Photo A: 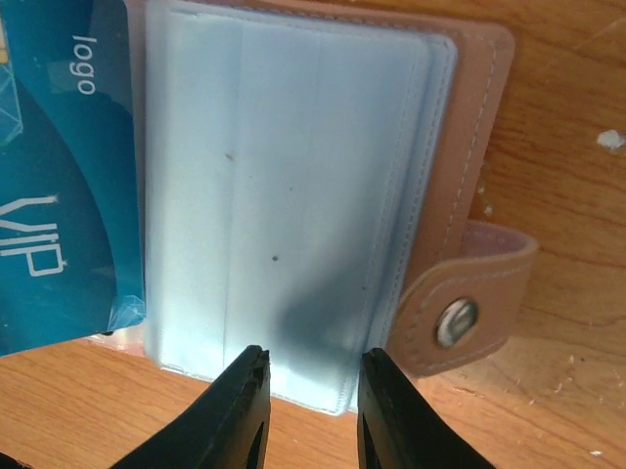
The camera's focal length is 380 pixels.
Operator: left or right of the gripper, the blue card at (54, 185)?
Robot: left
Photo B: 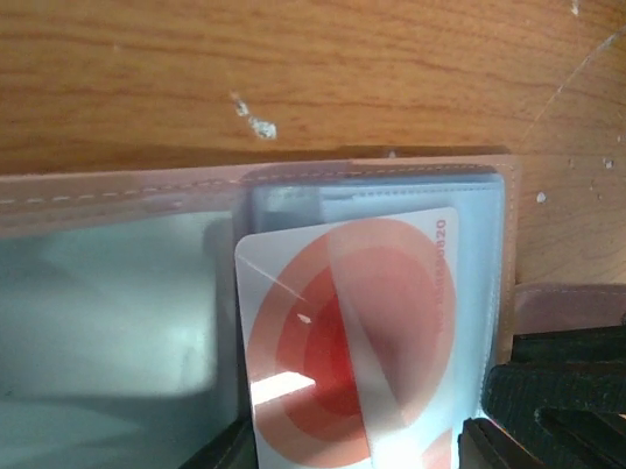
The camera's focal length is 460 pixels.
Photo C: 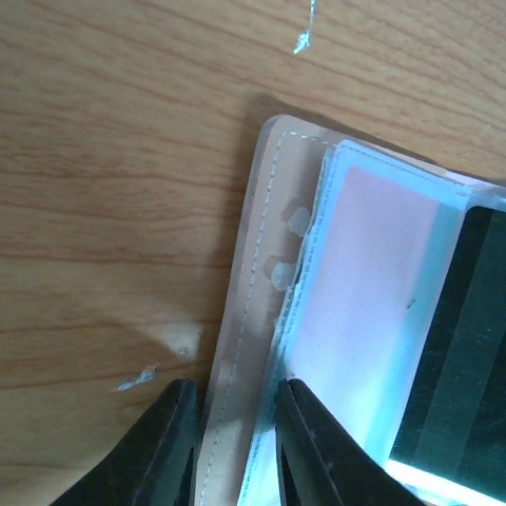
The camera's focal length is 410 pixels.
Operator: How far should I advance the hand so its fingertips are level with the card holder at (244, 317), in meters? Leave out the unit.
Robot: 0.008
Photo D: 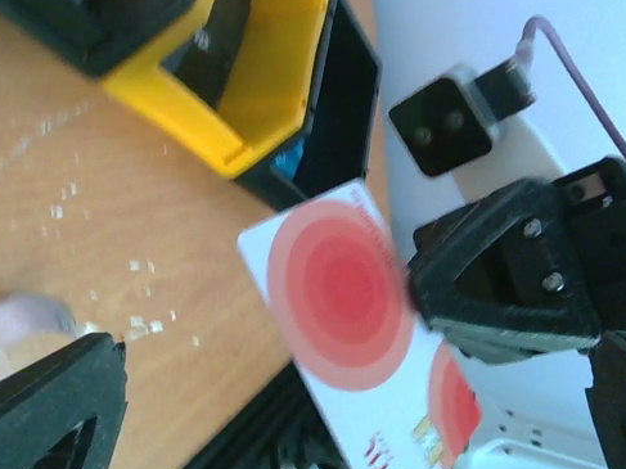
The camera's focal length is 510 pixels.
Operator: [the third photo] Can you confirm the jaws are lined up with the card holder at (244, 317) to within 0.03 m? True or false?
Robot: true
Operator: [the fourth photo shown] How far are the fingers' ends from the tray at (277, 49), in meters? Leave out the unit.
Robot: 0.329
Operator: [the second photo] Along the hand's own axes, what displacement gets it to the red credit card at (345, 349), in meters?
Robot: left by 0.003, up by 0.017 and forward by 0.011
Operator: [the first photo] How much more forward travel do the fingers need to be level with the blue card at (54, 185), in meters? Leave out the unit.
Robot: 0.008
